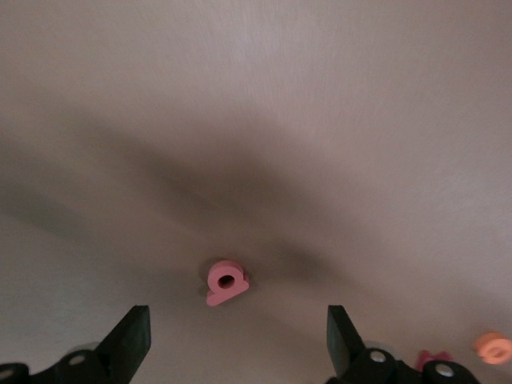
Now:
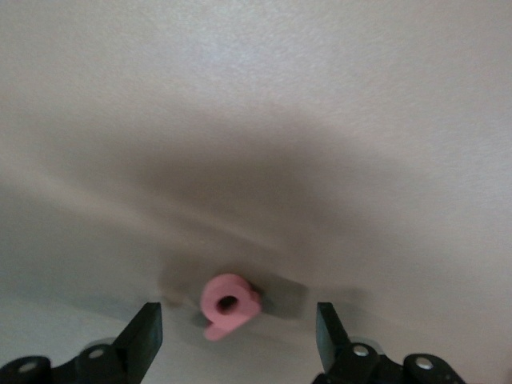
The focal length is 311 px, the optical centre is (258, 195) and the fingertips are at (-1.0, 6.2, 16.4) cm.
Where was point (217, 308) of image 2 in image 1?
[217, 283]
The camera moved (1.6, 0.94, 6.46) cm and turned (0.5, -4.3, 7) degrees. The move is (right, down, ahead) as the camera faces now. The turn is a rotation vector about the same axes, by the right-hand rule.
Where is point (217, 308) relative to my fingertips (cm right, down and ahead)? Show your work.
Match in image 1: (217, 283)
Lens distortion: small
Corrected for the turn = (217, 283) rotated by (-0.5, 4.3, -7) degrees = (252, 288)
Parallax in x = 252 - 217 = 35 px
Pixels from centre = 252 - 258 = -6 px
Depth = (focal length * move right - pixels from centre * move ahead) / parallax = (311 * 1.6 - (-6) * 6.46) / 35 = (497.6 - (-38.76)) / 35 = 536.36 / 35 = 15.3 cm
Right of the camera = (x - centre x) * depth / focal length = (217 - 258) * 15.3 / 311 = -2.0 cm
Down from the camera = (y - centre y) * depth / focal length = (308 - 195) * 15.3 / 311 = 5.6 cm
Offset = (right, down, depth) - fingertips = (-2.0, 5.6, 15.3) - (-1.0, 6.2, 16.4) = (-1.0, -0.6, -1.1) cm
If I closed now, would that point be between the fingertips? yes
